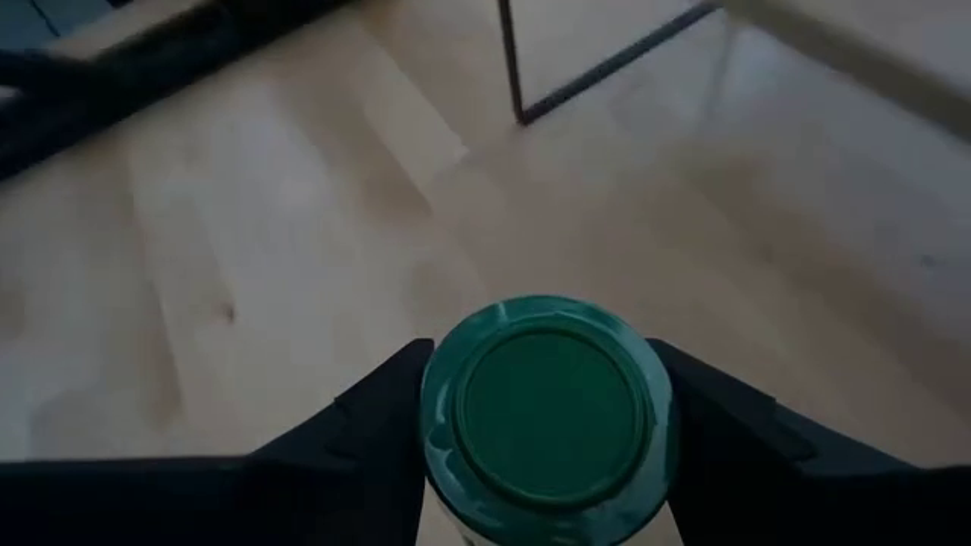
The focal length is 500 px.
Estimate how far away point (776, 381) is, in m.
0.230
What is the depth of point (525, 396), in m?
0.083
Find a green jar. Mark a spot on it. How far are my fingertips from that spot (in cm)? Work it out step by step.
Where the fingertips would meet: pixel (537, 358), depth ~ 10.9 cm
Green jar: pixel (548, 408), depth ~ 8.2 cm
Ahead = object depth - fingertip depth = 8.2 - 10.9 = -2.7 cm
Right of the fingertips ~ -0.1 cm
Down from the fingertips ~ 0.4 cm
Distance = sqrt(ahead**2 + right**2 + down**2) = sqrt((-2.7)**2 + (-0.1)**2 + 0.4**2) = 2.7 cm
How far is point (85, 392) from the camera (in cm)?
29.3
